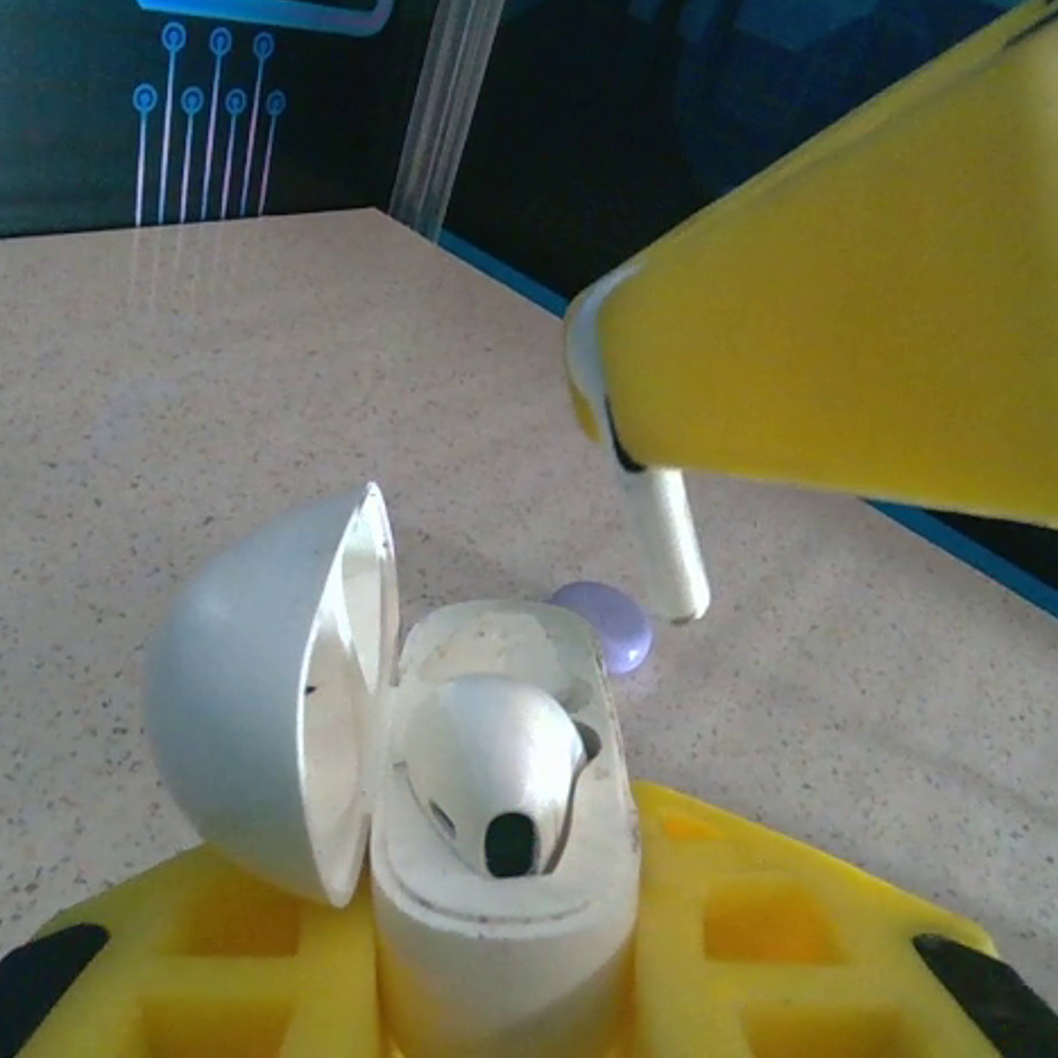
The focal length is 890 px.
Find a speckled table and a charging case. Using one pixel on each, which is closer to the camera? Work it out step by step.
Speckled table: pixel (41, 424), depth ≈ 41.4 cm
Charging case: pixel (499, 911), depth ≈ 5.7 cm
Comparison: 5.7 < 41.4
Closer: charging case
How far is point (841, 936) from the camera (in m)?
0.061
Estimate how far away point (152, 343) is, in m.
0.502
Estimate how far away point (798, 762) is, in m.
0.386
